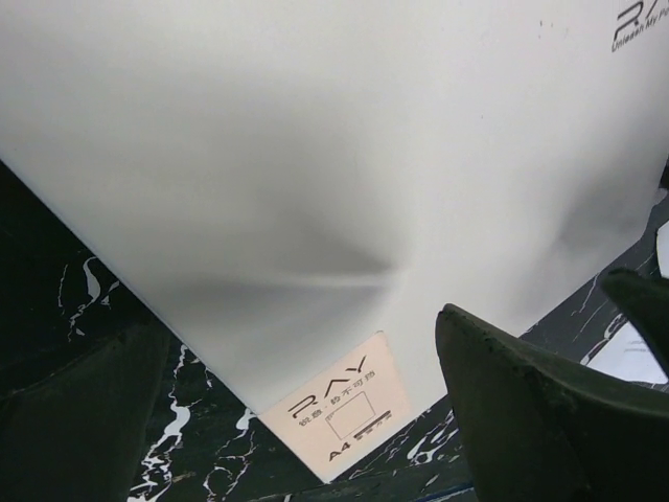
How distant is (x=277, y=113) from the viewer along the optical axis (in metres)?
0.111

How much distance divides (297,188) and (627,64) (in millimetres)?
140

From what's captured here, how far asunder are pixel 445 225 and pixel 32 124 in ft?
0.432

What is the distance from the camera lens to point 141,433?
0.123 metres

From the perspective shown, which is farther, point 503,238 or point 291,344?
point 503,238

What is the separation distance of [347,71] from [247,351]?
0.092 meters

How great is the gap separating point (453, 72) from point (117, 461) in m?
0.138

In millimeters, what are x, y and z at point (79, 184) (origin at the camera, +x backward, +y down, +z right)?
(-97, -15, -57)

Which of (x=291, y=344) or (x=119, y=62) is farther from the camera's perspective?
(x=291, y=344)

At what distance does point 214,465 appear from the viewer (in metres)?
0.215

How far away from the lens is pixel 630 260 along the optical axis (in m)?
0.300

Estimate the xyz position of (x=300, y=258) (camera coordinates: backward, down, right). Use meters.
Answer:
(-0.139, 0.002, -0.011)

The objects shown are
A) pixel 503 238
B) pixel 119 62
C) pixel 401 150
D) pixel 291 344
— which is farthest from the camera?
pixel 503 238

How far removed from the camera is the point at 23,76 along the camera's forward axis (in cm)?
8.2

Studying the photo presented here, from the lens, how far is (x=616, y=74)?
17.5 cm

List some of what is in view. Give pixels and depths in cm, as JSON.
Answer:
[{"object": "little beige RAY label", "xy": [338, 402], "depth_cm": 19.6}]

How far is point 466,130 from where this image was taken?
0.148 metres

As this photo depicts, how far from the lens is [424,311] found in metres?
0.194
